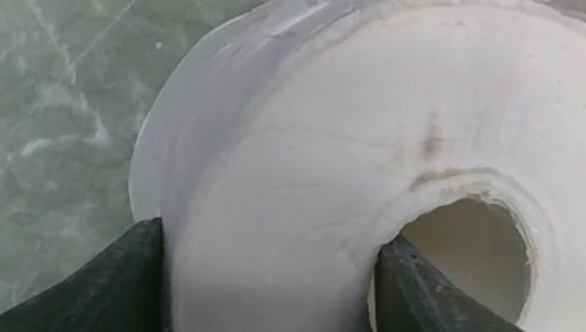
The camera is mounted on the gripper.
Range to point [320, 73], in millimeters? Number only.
122

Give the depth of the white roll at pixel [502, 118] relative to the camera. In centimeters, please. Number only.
13.2

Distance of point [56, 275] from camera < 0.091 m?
No

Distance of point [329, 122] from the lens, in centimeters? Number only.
12.4

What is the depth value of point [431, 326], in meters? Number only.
0.093

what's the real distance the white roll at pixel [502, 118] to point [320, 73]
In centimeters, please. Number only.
3.6

